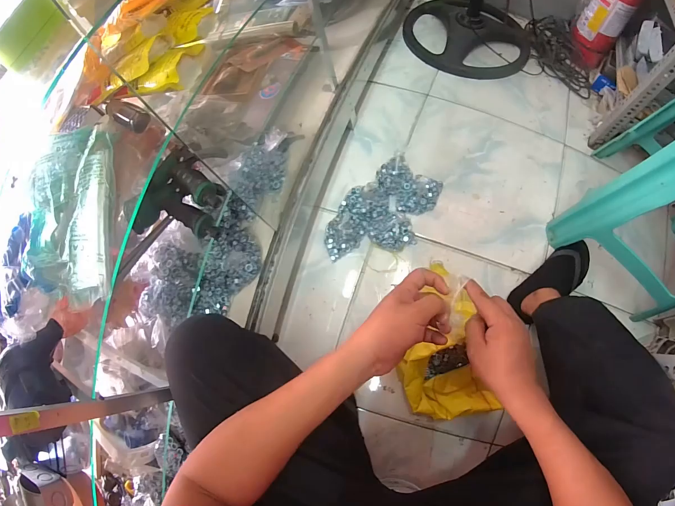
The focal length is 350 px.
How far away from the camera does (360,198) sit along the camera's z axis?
2.508 feet

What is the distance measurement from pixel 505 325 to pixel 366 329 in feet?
0.492

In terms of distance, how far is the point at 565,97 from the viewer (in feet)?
2.625

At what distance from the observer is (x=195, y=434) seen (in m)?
0.366

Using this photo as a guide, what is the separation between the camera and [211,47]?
0.539 metres

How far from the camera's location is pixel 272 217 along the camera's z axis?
658mm

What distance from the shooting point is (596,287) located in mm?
659

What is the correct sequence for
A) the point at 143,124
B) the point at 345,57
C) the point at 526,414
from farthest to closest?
the point at 345,57 → the point at 143,124 → the point at 526,414

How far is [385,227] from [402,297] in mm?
402

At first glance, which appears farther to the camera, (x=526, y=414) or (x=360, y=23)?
(x=360, y=23)

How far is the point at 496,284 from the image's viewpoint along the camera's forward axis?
2.287ft

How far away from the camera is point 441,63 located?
86.9 cm

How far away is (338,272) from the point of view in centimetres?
77.6

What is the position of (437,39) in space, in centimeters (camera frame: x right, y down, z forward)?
(27.3, -68.5, 90.4)

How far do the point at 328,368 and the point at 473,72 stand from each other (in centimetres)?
90.6

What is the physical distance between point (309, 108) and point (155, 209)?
0.404 meters

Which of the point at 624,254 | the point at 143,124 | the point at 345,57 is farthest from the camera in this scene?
the point at 345,57

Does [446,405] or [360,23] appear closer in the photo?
[446,405]

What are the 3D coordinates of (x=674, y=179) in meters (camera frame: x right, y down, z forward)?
(0.513, -0.140, 0.335)

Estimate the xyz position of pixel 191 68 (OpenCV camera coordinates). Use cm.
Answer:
(-18.4, -21.9, 34.2)

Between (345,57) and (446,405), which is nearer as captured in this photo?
(446,405)

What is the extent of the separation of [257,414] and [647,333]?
938mm

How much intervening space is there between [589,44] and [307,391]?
1.222 m
